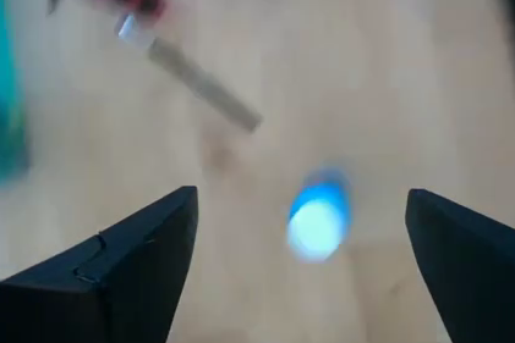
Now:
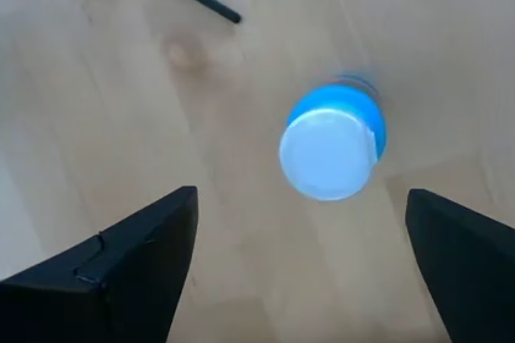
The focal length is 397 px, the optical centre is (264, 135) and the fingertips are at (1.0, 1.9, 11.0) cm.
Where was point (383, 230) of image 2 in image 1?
[342, 288]
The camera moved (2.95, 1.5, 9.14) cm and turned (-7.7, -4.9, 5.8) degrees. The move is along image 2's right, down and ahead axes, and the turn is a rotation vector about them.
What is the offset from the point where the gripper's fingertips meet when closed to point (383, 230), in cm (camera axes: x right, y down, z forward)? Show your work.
Same point in image 1: (342, 288)
Lens distortion: small, but the parallax is too slight for a reliable depth
Depth by eye ≈ 21.3 cm
Right of the camera = (x − centre x) × depth ÷ focal length = (383 − 264) × 21.3 ÷ 397 = 6.4 cm
Down from the camera = (y − centre y) × depth ÷ focal length = (230 − 135) × 21.3 ÷ 397 = 5.1 cm
From the fingertips = (right, down, depth) − fingertips = (6.4, 5.1, 21.3) − (1.0, 1.9, 11.0) = (5.4, 3.2, 10.3) cm
Between the fingers? no
